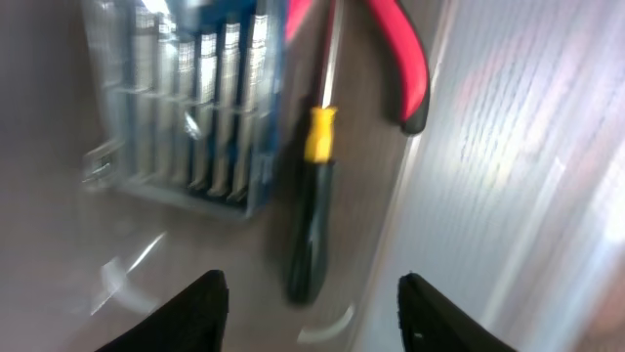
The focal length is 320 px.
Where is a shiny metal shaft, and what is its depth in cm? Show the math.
Pixel: (229, 77)
Opposite edges: (217, 196), (233, 23)
Apparent span = √((233 - 217)² + (196 - 23)²) = 174 px
True span ≈ 7.8 cm
Depth = focal length · true span / apparent span = 320 · 7.8 / 174 = 14.3 cm
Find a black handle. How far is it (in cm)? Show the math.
Pixel: (307, 268)
Opposite edges: (295, 229), (326, 234)
Apparent span = √((326 - 295)² + (234 - 229)²) = 31 px
True span ≈ 1.6 cm
Depth = focal length · true span / apparent span = 320 · 1.6 / 31 = 16.5 cm
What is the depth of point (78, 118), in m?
0.161
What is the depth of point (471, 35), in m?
0.139
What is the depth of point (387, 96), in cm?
14.9
